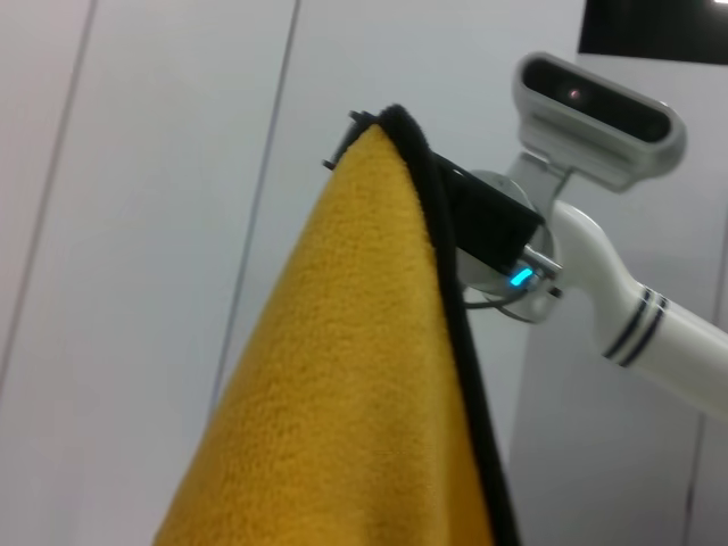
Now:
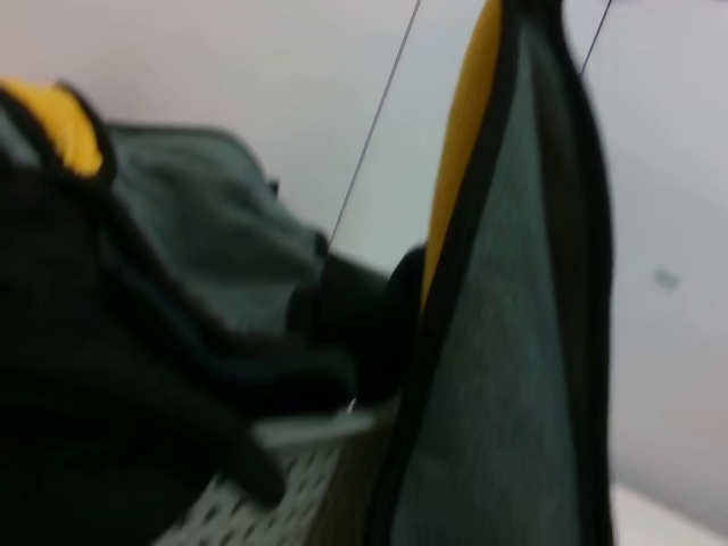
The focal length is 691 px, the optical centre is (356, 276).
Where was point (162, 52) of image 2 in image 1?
out of view
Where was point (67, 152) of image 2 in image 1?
out of view
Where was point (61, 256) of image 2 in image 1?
out of view
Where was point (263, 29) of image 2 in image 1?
out of view
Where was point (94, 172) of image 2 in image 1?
out of view
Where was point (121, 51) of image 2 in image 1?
out of view
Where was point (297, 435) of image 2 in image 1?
out of view
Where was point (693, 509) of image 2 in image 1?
out of view
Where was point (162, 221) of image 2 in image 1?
out of view
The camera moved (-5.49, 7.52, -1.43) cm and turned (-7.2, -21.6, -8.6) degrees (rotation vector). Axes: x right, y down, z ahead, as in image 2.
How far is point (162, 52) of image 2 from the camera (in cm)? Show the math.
Same point in image 1: out of view, so can't triangulate
Depth by eye ≈ 43.5 cm
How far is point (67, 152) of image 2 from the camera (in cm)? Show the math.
Same point in image 1: out of view, so can't triangulate
Depth by eye ≈ 28.7 cm
